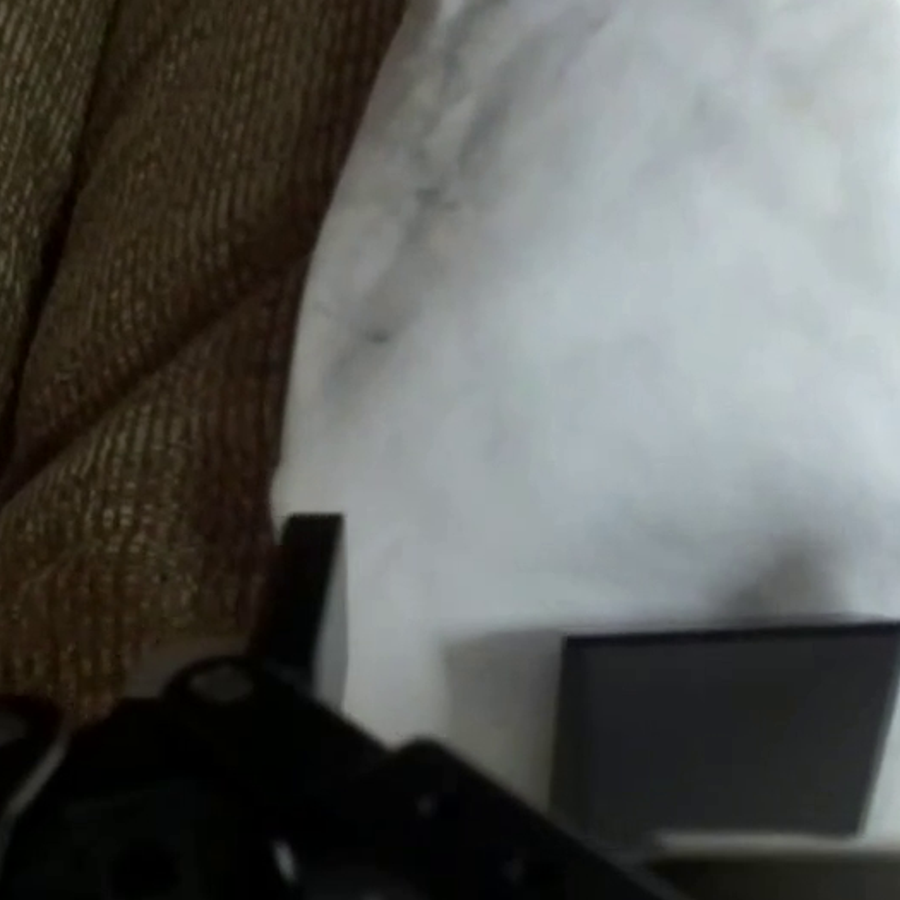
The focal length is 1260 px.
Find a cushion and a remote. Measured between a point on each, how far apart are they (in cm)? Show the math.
Cushion: pixel (225, 180), depth ≈ 24.4 cm
Remote: pixel (729, 729), depth ≈ 18.2 cm
Gap across the image ≈ 12.4 cm
Depth gap = 24.4 − 18.2 = 6.2 cm
Straight-line distance = √(gap across the image² + depth gap²) = √(12.4² + 6.2²) = 13.9 cm
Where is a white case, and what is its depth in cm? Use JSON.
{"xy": [636, 285], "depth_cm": 19.1}
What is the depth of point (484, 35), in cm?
21.0
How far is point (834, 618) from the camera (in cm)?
18.9
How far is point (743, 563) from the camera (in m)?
0.19
